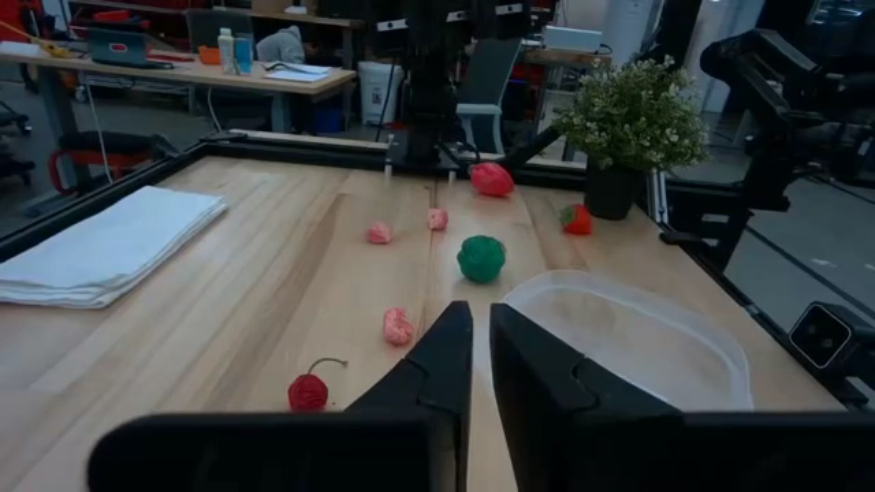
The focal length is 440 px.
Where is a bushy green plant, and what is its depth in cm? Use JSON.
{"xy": [633, 123], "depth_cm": 56.6}
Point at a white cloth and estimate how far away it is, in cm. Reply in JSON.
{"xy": [86, 265], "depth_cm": 40.2}
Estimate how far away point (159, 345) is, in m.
0.338
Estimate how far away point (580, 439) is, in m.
0.056
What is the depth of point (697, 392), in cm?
35.3
